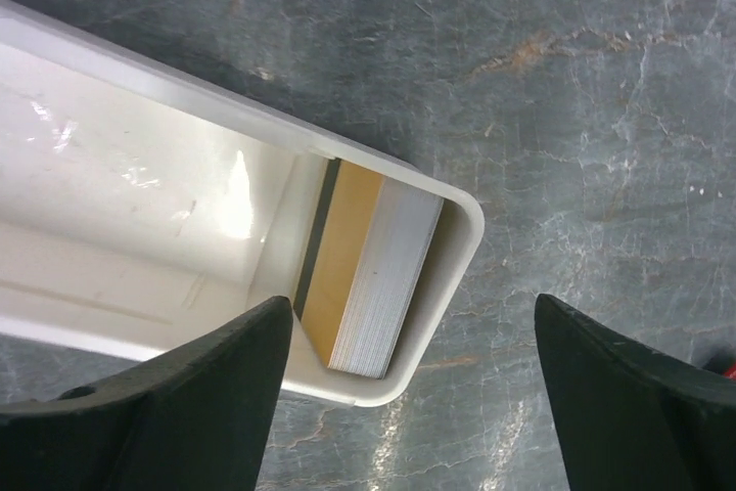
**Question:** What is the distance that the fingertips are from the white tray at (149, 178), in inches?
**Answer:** 5.0 inches

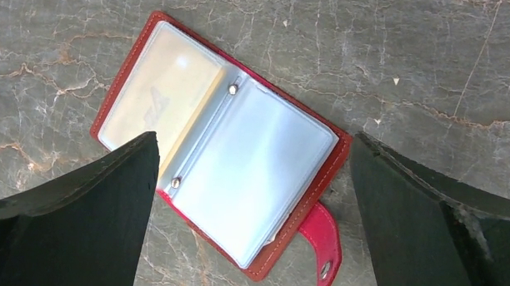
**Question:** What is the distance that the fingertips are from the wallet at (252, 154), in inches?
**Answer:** 2.5 inches

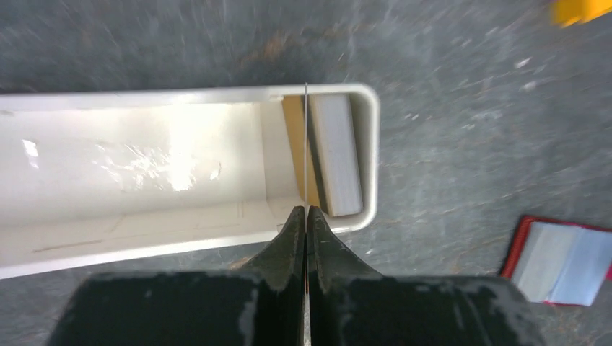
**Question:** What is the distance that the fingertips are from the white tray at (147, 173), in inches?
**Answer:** 5.6 inches

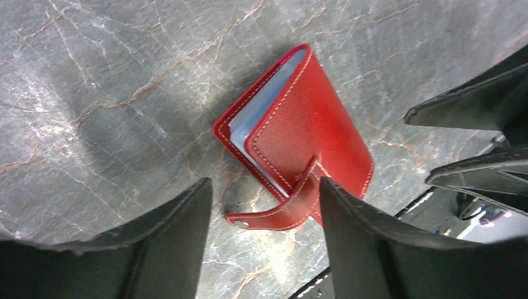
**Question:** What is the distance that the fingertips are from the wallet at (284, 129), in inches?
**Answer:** 1.3 inches

